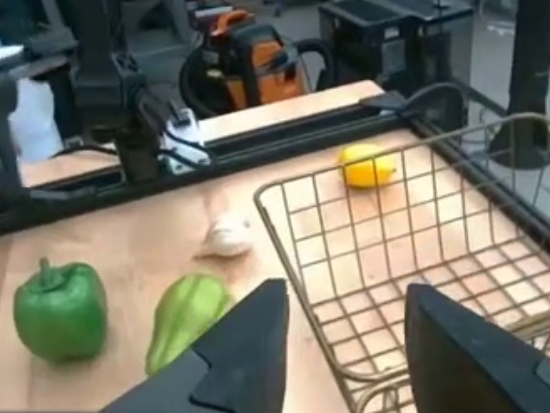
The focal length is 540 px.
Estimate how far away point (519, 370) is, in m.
0.070
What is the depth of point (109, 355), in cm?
48.9
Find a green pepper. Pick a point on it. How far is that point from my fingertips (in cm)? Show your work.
Where the fingertips would meet: at (353, 301), depth: about 10.9 cm
Green pepper: at (61, 300), depth: about 44.6 cm
Ahead = object depth - fingertip depth = 44.6 - 10.9 = 33.7 cm
Right of the fingertips: about -20.9 cm
Down from the fingertips: about 5.6 cm
Straight-line distance = sqrt(ahead^2 + right^2 + down^2) = sqrt(33.7^2 + (-20.9)^2 + 5.6^2) = 40.0 cm
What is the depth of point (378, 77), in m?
2.325
